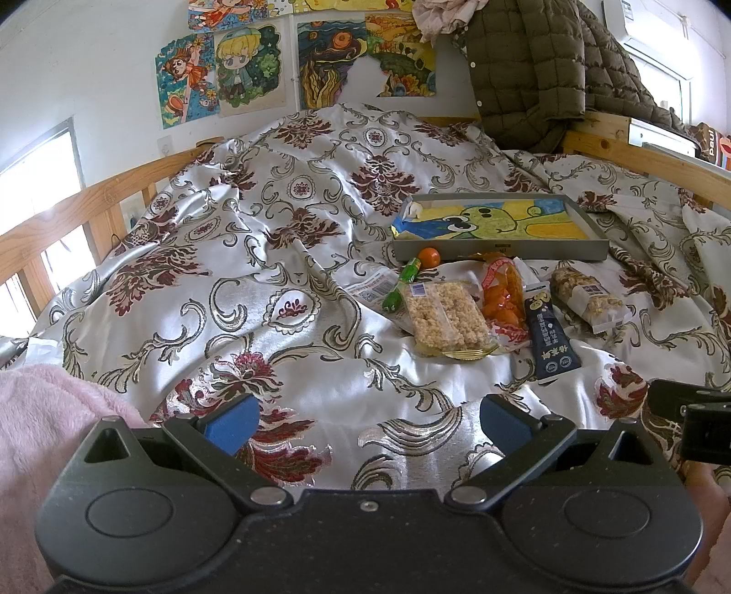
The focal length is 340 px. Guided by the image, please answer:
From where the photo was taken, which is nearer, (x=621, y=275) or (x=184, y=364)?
(x=184, y=364)

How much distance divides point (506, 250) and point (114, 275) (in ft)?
1.869

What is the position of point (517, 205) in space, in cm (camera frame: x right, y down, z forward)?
(31.6, -23.4, 65.7)

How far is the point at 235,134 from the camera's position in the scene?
3.656 feet

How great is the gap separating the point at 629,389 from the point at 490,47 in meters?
1.058

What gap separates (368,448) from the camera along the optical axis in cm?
20.2

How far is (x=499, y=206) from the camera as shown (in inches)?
26.31

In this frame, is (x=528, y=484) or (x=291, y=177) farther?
(x=291, y=177)

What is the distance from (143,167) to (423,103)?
1043 millimetres

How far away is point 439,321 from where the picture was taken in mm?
346

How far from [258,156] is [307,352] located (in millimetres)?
680

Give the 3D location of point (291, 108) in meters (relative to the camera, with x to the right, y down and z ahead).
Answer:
(-0.298, -0.783, 1.102)

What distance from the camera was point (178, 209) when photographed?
0.552m

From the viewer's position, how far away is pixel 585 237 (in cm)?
51.5

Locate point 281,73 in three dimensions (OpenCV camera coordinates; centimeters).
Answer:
(-33.1, -90.8, 101.8)

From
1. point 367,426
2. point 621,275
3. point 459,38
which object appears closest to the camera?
point 367,426

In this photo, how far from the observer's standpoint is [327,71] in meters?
1.044

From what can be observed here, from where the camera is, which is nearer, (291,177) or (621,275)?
(621,275)

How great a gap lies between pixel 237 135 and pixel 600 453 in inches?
55.03

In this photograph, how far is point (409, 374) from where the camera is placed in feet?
1.008

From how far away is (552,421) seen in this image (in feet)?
0.291

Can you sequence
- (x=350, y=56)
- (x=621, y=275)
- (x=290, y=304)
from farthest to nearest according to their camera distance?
(x=350, y=56) > (x=621, y=275) > (x=290, y=304)

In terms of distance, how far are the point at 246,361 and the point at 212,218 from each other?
379 mm
